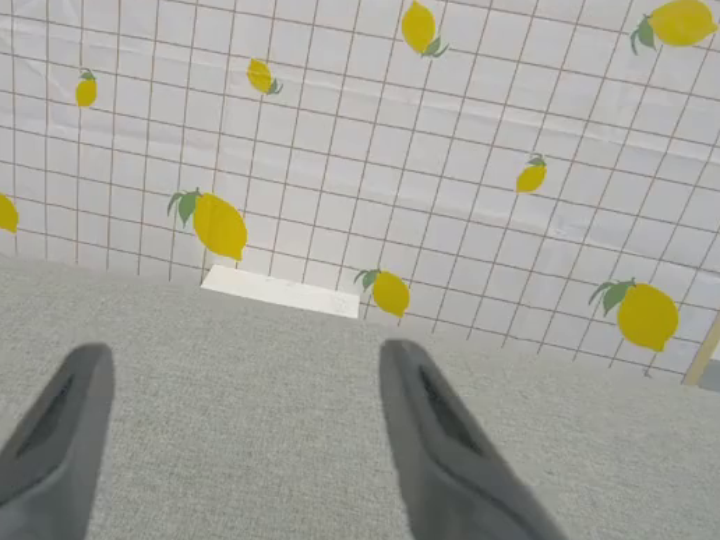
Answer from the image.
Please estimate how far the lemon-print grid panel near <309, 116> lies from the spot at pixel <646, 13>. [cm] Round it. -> 40 cm
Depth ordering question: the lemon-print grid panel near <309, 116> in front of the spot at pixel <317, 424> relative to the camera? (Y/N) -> N
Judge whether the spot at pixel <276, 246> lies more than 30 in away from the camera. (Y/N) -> Y
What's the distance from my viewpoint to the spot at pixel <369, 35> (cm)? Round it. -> 86 cm
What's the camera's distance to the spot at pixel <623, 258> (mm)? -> 969 mm
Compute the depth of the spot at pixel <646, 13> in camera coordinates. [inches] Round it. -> 34 in
